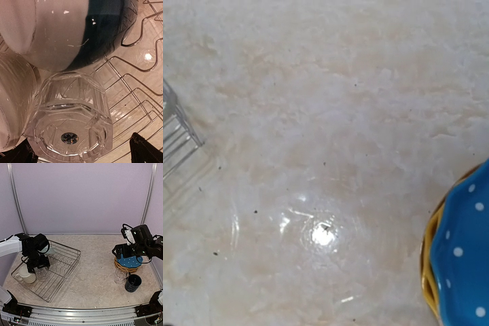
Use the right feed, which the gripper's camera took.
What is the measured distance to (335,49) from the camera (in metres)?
0.43

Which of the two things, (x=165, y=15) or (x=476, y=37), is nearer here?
(x=476, y=37)

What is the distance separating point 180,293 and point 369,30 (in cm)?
38.5

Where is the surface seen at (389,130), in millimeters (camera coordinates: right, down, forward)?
(70, -35, 372)

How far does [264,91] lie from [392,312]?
0.29 metres

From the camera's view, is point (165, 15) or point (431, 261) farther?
point (165, 15)

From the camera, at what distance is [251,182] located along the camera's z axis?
37.1 centimetres

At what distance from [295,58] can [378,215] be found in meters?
0.23

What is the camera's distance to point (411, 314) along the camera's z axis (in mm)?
294

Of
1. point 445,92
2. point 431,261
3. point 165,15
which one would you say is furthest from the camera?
point 165,15

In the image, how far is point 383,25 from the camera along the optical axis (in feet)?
1.43

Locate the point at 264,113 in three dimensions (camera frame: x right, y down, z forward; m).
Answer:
(-0.073, -0.059, 0.405)

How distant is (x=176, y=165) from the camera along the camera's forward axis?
1.294 feet

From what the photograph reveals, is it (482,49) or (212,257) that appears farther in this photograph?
(482,49)

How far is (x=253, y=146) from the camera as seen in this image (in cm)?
38.8

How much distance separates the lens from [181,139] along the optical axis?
1.341 ft

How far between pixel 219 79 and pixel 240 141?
104mm

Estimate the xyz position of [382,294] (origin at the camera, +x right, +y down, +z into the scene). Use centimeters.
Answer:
(5.1, 12.1, 30.6)

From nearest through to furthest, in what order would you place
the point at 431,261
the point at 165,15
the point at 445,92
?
the point at 431,261, the point at 445,92, the point at 165,15

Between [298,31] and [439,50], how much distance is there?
18.7 cm

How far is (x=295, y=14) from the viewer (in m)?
0.47

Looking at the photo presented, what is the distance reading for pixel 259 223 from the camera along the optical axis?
0.35 metres
